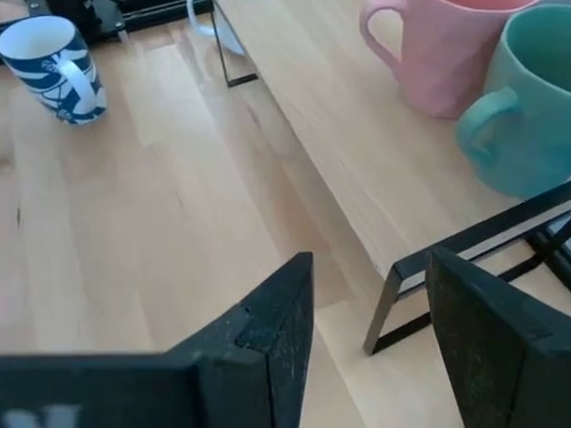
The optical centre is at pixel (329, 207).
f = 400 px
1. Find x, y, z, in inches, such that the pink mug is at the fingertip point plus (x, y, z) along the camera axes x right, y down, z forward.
(2.6, -5.3, 5.2)
